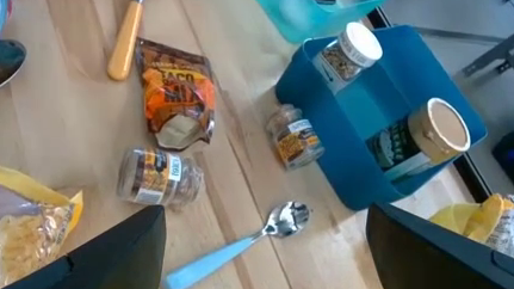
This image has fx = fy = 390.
L/R of the larger jar @ <160, 177> w.r.t. gripper: Left.
